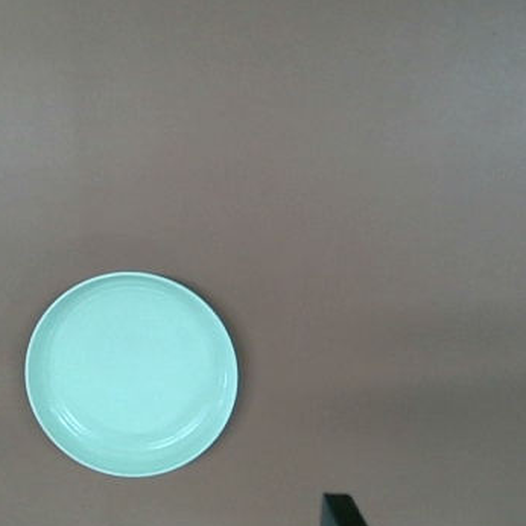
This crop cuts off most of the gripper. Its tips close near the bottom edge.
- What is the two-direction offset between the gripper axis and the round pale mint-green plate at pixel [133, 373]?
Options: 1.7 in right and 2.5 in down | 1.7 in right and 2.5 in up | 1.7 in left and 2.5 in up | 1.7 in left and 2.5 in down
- 1.7 in left and 2.5 in down
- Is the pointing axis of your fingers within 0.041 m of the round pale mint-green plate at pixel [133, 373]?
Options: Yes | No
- No
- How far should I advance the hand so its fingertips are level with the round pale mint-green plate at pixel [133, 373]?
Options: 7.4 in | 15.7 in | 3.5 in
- 15.7 in
